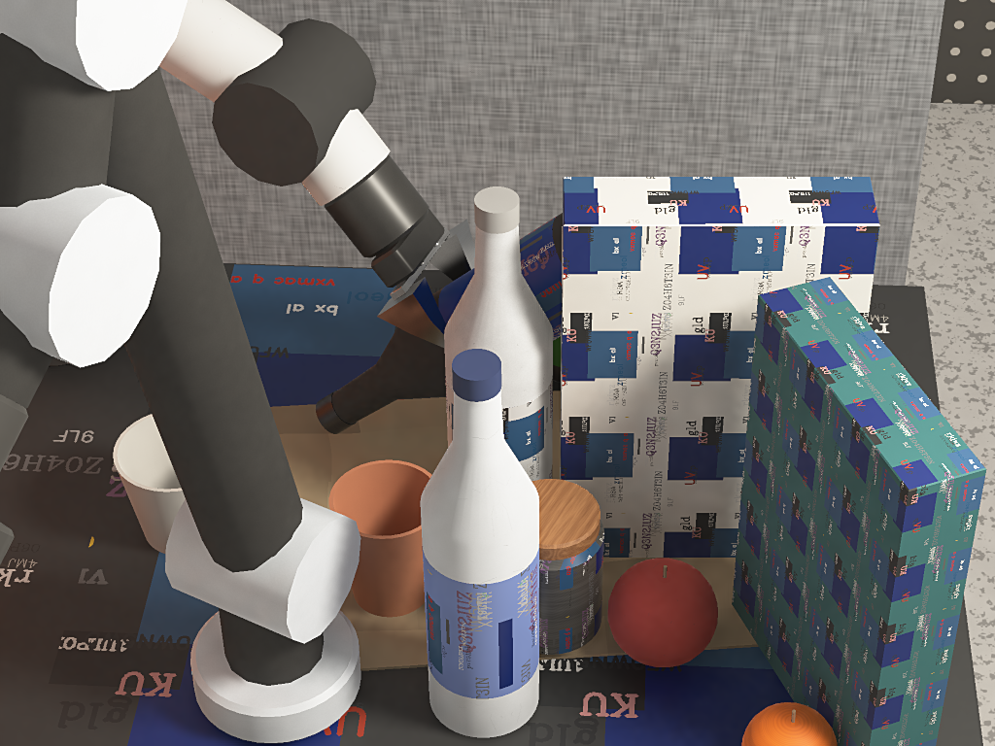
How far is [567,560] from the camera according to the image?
58.27 inches

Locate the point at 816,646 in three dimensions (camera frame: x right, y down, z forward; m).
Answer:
(0.211, 0.181, 1.440)

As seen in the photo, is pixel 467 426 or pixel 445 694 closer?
pixel 467 426

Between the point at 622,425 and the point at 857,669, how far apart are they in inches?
9.89

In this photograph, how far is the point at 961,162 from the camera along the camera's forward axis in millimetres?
3376

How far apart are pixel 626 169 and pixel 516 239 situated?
56.8 cm

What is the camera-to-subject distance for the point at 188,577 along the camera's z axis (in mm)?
1422

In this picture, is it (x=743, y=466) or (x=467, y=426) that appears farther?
(x=743, y=466)

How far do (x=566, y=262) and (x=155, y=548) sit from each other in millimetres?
410

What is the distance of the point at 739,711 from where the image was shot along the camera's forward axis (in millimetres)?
1502

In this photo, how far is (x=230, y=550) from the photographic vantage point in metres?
1.38

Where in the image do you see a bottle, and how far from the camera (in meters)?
(481, 565), 1.376 meters

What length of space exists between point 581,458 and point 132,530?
35.3 cm

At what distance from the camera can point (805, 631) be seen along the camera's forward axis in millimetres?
1453

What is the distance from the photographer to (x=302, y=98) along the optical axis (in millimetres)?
1527

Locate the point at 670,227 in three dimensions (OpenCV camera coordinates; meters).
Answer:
(0.112, -0.094, 1.414)

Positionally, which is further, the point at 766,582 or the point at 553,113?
the point at 553,113

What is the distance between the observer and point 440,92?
77.41 inches
